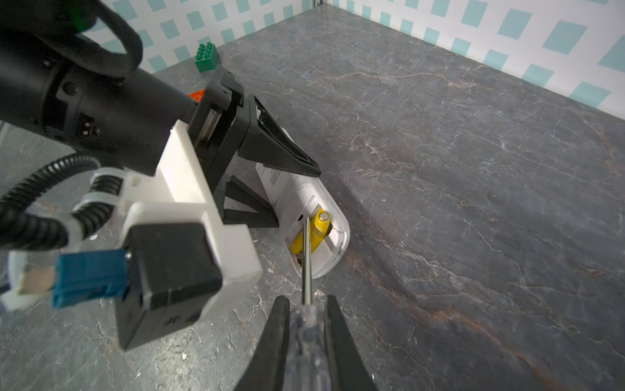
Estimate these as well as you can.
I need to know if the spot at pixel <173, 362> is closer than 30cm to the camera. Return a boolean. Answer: true
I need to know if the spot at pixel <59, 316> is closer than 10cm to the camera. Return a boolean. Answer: false
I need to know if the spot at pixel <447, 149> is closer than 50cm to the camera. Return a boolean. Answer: true
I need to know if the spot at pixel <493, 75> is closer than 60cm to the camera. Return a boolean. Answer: true
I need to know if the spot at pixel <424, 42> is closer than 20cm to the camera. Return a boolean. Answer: false
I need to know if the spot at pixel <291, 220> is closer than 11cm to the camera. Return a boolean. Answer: false
